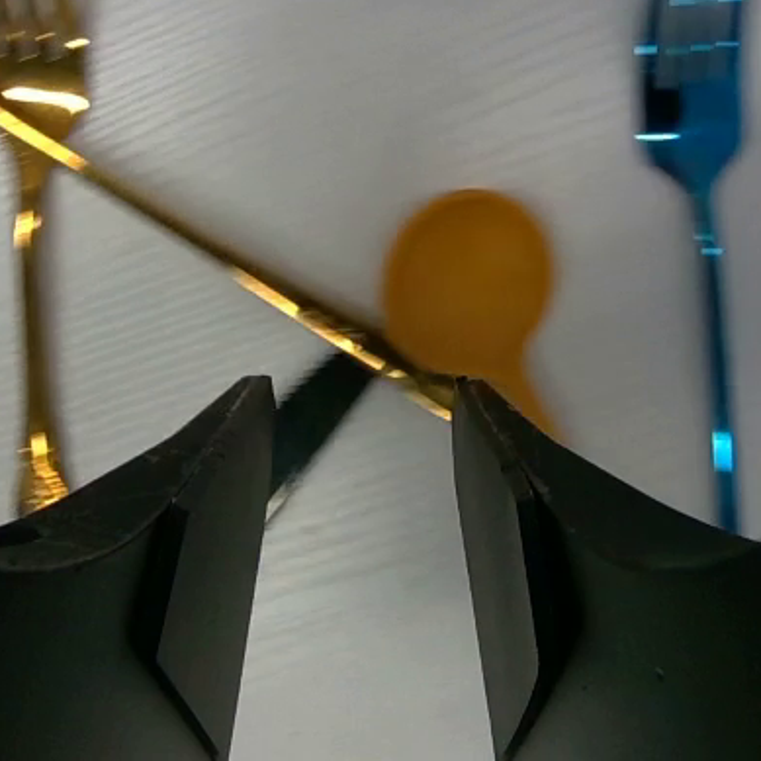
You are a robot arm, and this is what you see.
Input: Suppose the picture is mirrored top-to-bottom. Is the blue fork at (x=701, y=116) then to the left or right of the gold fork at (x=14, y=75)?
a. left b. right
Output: b.
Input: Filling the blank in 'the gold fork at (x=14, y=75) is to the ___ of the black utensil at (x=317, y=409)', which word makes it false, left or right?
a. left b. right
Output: b.
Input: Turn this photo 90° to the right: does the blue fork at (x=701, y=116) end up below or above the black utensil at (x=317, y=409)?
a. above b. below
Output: b.
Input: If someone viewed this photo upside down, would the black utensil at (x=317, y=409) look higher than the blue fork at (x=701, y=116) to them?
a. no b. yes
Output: b.
